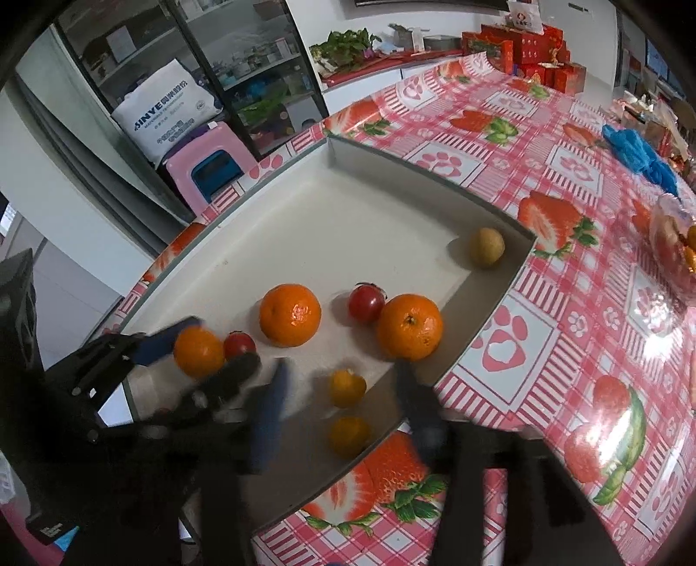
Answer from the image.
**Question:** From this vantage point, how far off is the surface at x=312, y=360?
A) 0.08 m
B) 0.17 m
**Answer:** B) 0.17 m

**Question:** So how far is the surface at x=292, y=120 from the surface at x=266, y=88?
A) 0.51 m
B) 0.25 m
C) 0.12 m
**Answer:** B) 0.25 m

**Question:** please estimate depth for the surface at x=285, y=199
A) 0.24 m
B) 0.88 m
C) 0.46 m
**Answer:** A) 0.24 m

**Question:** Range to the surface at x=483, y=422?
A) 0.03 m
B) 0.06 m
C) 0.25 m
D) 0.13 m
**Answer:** D) 0.13 m

